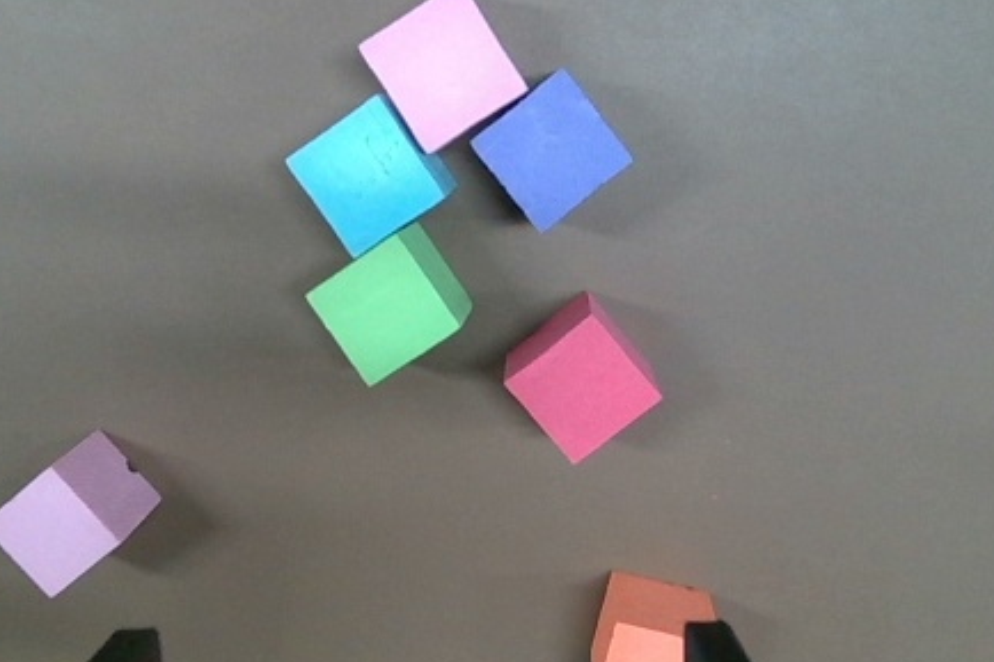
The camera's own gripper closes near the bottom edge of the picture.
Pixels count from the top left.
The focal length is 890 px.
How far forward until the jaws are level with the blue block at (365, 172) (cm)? The forward distance from the fingertips along the tool axis to the blue block at (365, 172) is 29.8 cm.
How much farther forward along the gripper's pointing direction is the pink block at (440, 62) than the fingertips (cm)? Moving straight along its axis, the tool tip reaches the level of the pink block at (440, 62) after 28.7 cm.
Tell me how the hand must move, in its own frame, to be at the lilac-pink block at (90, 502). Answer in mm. Measured from the fingertips in the tool frame, the lilac-pink block at (90, 502) lies 212 mm left, 89 mm down and 338 mm forward.
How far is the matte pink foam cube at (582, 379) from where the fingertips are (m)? The distance from the fingertips to the matte pink foam cube at (582, 379) is 0.306 m.
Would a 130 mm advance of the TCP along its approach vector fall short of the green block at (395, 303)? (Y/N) Y
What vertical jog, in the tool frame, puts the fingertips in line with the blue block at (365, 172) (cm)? In the gripper's frame, the vertical correction needed to align with the blue block at (365, 172) is 9.7 cm up.
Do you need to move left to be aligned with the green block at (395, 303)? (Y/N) Y
